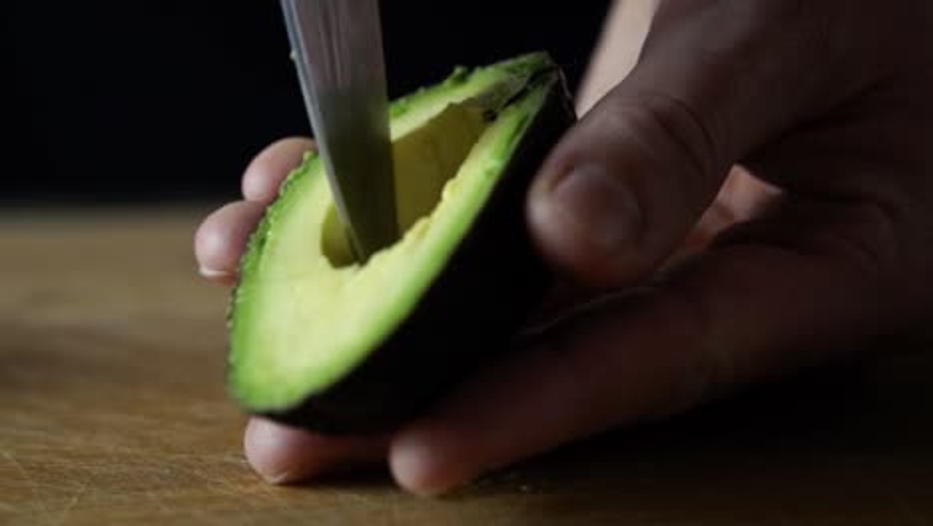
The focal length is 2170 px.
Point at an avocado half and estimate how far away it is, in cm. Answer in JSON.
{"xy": [415, 281], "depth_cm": 43.4}
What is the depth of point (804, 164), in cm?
56.2
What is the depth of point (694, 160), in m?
0.47
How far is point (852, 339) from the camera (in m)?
0.54
